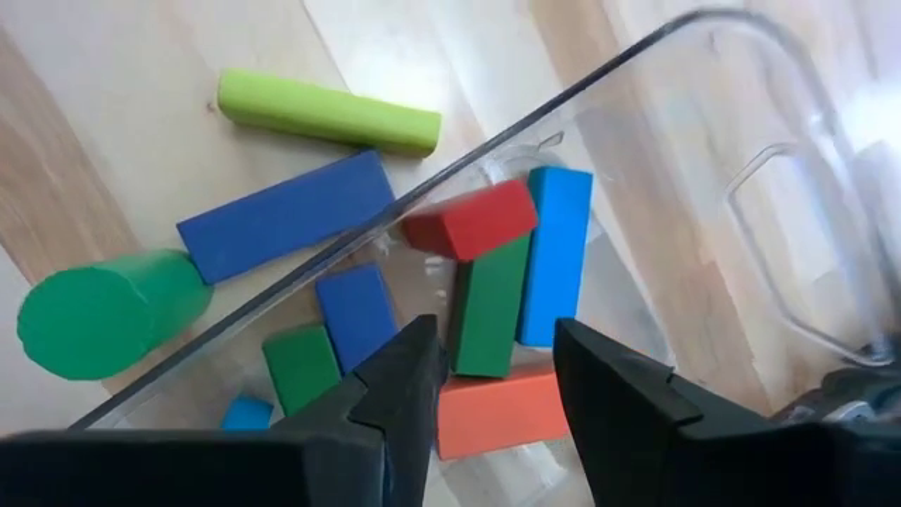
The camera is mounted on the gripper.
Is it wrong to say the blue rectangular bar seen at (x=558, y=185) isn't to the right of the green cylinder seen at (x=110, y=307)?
yes

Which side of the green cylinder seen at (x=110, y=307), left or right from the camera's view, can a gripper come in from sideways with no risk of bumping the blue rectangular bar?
left

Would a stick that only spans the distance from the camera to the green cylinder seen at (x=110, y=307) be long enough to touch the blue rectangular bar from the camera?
no

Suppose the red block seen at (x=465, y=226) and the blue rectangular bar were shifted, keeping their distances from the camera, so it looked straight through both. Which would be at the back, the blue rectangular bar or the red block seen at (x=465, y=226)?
the blue rectangular bar

